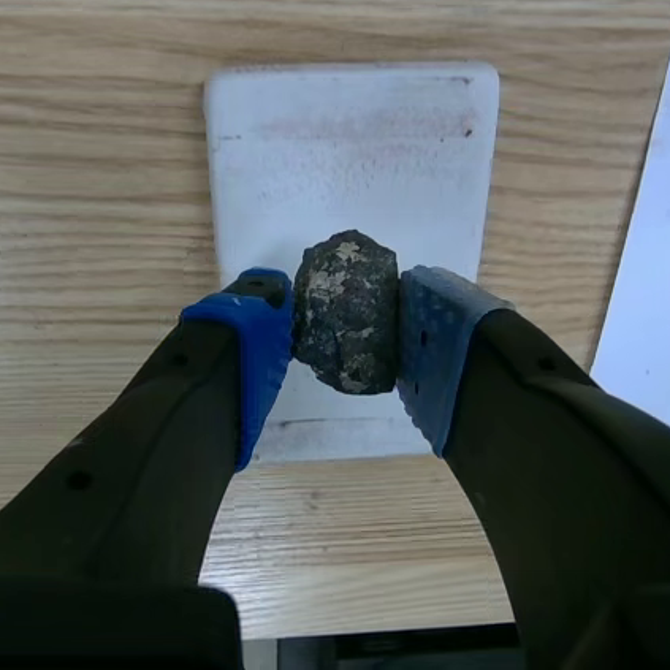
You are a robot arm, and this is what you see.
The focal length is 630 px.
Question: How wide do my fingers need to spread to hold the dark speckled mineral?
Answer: 0.8 inches

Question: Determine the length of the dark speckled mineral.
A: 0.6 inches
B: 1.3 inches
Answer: B

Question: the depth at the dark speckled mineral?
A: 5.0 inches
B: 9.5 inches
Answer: A

